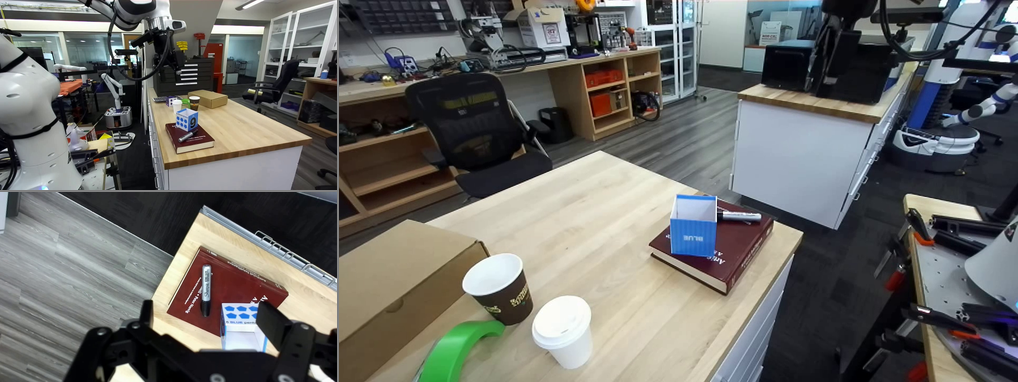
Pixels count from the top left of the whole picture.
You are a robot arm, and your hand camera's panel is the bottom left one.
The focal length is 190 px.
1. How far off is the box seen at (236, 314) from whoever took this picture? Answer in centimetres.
Estimated at 45.4 centimetres.
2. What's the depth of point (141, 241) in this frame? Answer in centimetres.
That's 138.6 centimetres.
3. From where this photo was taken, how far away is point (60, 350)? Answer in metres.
Roughly 2.005 metres.
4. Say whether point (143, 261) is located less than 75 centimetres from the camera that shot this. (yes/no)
No
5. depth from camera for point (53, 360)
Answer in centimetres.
Close to 209.3 centimetres.
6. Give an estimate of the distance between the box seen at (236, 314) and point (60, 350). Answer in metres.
It's about 2.103 metres.
